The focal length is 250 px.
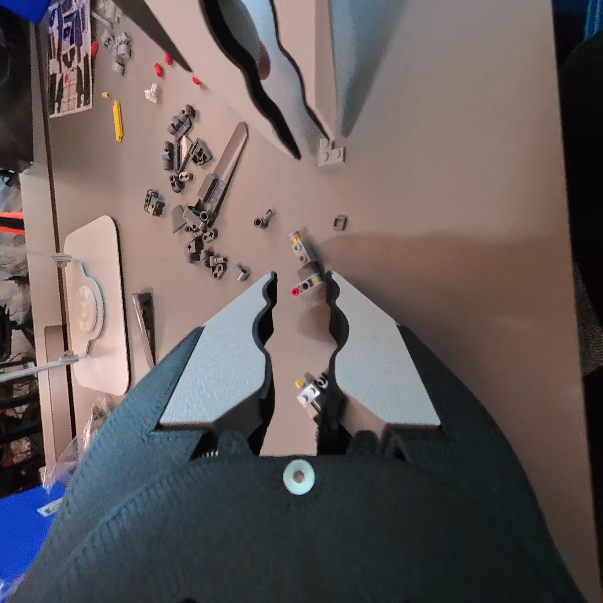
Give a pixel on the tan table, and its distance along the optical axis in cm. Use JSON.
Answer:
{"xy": [440, 195], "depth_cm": 13.1}

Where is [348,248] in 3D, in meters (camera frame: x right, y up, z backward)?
(0.029, 0.033, -0.158)

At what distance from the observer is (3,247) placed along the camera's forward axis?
3.20m

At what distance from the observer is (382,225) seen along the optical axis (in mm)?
146

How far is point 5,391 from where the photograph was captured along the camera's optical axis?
2.93 m

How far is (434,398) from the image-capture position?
2.69 inches

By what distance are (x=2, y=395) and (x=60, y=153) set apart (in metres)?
4.18

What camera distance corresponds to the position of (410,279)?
0.460 feet

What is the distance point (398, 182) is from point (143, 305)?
0.27m

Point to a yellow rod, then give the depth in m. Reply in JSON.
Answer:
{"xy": [117, 120], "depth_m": 0.286}

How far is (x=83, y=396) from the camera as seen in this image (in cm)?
38.7

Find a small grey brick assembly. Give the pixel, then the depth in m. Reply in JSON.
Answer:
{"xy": [306, 267], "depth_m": 0.164}

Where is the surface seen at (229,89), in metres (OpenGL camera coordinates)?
(-0.036, 0.104, -0.124)

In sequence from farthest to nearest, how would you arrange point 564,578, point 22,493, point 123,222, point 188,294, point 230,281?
point 22,493 > point 123,222 > point 188,294 > point 230,281 > point 564,578

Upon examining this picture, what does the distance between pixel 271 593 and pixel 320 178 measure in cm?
17.8

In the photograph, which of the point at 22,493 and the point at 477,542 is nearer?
the point at 477,542

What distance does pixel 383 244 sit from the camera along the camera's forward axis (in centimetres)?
14.7

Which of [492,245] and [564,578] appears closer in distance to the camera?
[564,578]

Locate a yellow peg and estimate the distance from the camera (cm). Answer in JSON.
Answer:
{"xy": [299, 383], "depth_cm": 17.1}

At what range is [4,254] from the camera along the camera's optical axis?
3271 millimetres

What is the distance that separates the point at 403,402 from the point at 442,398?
0.01 meters
